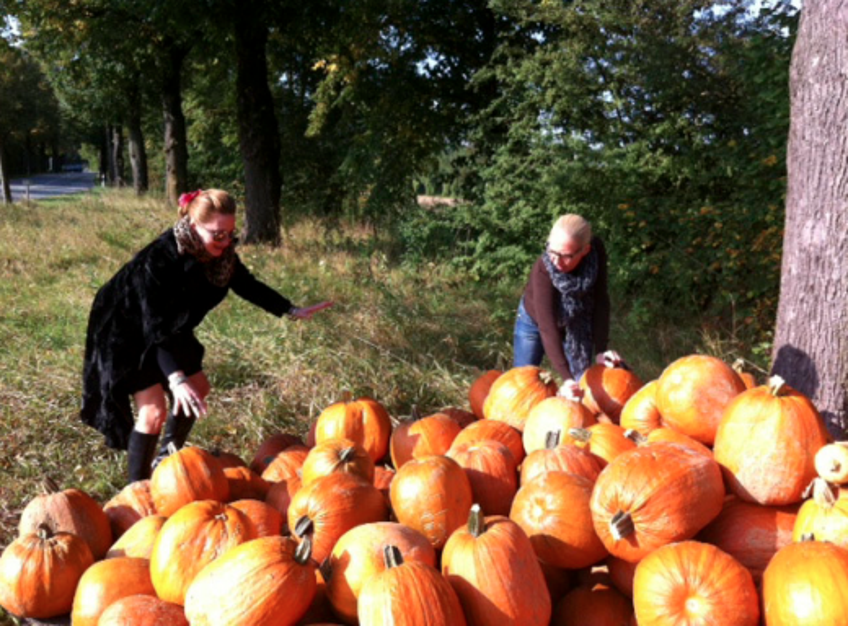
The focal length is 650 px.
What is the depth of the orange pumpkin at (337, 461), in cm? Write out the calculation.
Edge pixels: (301, 467), (374, 465)
Real size ≈ 26.5 cm
Size in pixels = sqrt((374 - 301)^2 + (467 - 465)^2) = 73 px
Distance from the camera = focal length * real size / size in pixels = 650 * 26.5 / 73 = 236.0 cm
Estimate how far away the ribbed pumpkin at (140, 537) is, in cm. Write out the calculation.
Edge pixels: (106, 556), (166, 519)
Real size ≈ 23.9 cm
Size in pixels = sqrt((166 - 106)^2 + (556 - 519)^2) = 70 px
Distance from the camera = focal length * real size / size in pixels = 650 * 23.9 / 70 = 221.9 cm
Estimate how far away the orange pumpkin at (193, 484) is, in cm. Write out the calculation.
Edge pixels: (149, 489), (223, 468)
Real size ≈ 28.1 cm
Size in pixels = sqrt((223 - 149)^2 + (489 - 468)^2) = 77 px
Distance from the camera = focal length * real size / size in pixels = 650 * 28.1 / 77 = 237.2 cm
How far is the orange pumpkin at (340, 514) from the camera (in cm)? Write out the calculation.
Edge pixels: (294, 536), (371, 484)
Real size ≈ 29.3 cm
Size in pixels = sqrt((371 - 294)^2 + (536 - 484)^2) = 93 px
Distance from the camera = focal length * real size / size in pixels = 650 * 29.3 / 93 = 204.8 cm
